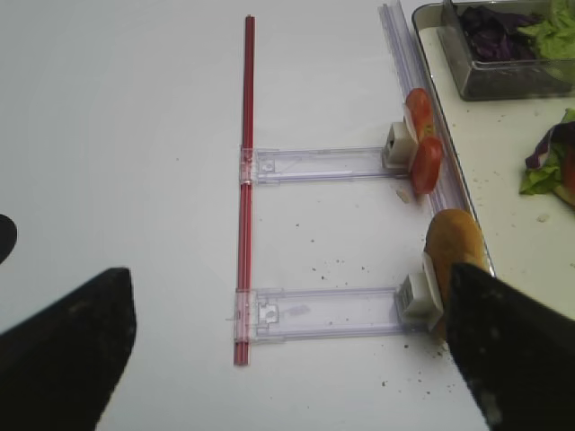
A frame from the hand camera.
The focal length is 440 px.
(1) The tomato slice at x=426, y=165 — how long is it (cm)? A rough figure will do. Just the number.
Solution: 5
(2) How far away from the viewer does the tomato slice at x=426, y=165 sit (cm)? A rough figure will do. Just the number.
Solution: 34
